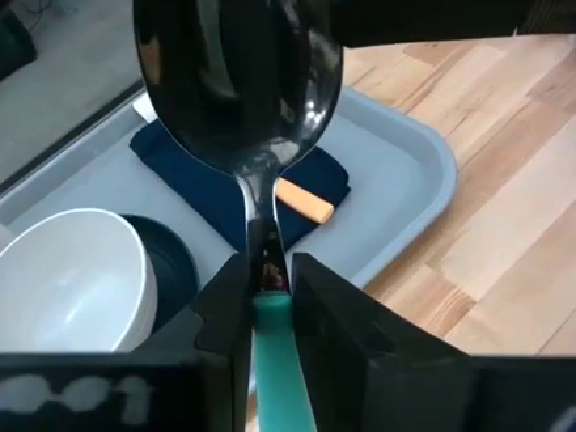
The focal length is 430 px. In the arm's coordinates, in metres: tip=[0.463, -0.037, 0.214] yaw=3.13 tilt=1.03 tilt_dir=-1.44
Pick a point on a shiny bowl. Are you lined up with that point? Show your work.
Shiny bowl: at (241, 67)
Spot straight below the gripper: (276, 274)
Error right in the picture ≈ 0.001 m
Error up in the picture ≈ 0.023 m
Picture right, in the arm's axes = (cos(yaw), sin(yaw)) = (cos(3.13), sin(3.13)) = (-1.000, 0.012)
Picture up, in the arm's axes = (-sin(yaw), cos(yaw)) = (-0.012, -1.000)
Move = error right × picture right + error up × picture up = 0.001 × (-1.000, 0.012) + 0.023 × (-0.012, -1.000) = (-0.001, -0.023) m
New position = tip + move = (0.463, -0.037) + (-0.001, -0.023) = (0.462, -0.060) m
Length of the move = √((-0.001)² + (-0.023)²) = 0.023 m
Lined up (within 0.02 m)? 0.023 ≥ 0.02, so no
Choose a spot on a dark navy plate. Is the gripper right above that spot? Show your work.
Dark navy plate: at (169, 255)
Spot straight below the gripper: (276, 274)
Error right in the picture ≈ -0.115 m
Error up in the picture ≈ 0.131 m
Picture right, in the arm's axes = (cos(yaw), sin(yaw)) = (cos(3.13), sin(3.13)) = (-1.000, 0.012)
Picture up, in the arm's axes = (-sin(yaw), cos(yaw)) = (-0.012, -1.000)
Move = error right × picture right + error up × picture up = -0.115 × (-1.000, 0.012) + 0.131 × (-0.012, -1.000) = (0.113, -0.132) m
New position = tip + move = (0.463, -0.037) + (0.113, -0.132) = (0.576, -0.169) m
Length of the move = √(0.113² + (-0.132)²) = 0.174 m
Lined up (within 0.02 m)? 0.174 ≥ 0.02, so no
